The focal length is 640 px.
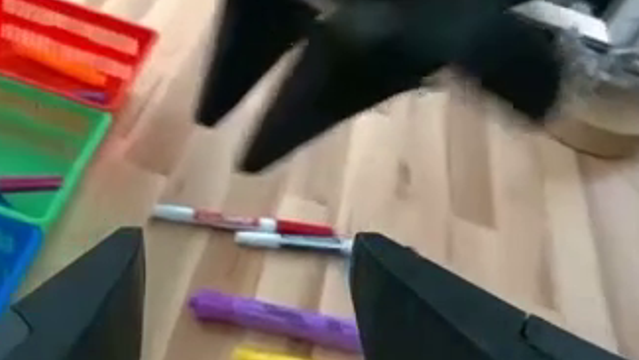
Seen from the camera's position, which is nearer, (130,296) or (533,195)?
(130,296)

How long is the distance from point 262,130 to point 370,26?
0.067 meters

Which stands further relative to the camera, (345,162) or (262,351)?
(345,162)

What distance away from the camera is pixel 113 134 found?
487 mm

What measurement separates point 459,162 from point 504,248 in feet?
0.322

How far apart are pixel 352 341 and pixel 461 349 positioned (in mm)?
355

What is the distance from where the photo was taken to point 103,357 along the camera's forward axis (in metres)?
0.073

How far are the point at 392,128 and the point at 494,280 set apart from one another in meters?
0.170

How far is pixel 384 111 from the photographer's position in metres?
0.638

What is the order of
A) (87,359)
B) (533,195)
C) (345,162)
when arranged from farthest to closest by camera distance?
(533,195) > (345,162) > (87,359)

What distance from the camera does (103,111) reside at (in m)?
0.421

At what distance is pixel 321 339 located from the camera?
41.9cm

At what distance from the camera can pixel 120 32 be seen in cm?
50.0

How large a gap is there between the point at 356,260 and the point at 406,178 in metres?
0.469

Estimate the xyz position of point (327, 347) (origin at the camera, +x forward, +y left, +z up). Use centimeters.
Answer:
(42.5, -0.3, -10.8)

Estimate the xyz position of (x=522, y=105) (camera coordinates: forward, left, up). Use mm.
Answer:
(207, -60, 23)

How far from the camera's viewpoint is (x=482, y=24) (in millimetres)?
183

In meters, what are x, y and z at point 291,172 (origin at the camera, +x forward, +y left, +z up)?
(0.530, 0.025, 0.007)

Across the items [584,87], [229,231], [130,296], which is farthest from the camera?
[584,87]

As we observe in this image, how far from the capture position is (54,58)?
511 mm

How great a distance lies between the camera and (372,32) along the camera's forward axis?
0.204 metres

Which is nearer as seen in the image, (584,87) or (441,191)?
(441,191)

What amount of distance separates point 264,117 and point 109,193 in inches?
9.44
